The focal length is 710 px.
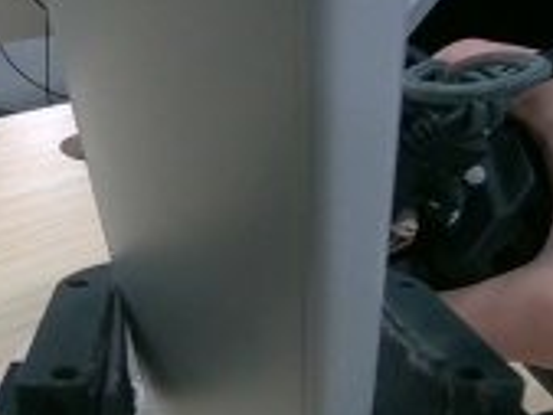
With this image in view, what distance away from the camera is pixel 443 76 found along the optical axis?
17.5 cm

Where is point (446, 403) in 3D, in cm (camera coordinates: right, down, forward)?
(1.7, 2.0, 7.4)

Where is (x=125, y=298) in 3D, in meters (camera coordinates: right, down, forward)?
(-0.022, 0.013, 0.100)

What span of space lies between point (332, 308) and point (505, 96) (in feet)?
0.41

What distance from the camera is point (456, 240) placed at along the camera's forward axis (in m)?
0.19

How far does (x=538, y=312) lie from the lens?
0.17 metres

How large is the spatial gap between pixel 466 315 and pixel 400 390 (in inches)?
4.20

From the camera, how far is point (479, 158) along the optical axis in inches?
7.36

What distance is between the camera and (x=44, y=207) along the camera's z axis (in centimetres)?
42.5

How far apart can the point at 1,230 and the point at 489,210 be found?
297mm

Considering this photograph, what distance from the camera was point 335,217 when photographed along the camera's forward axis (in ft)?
0.18

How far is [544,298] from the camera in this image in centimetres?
17.4

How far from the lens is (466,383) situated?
74 mm
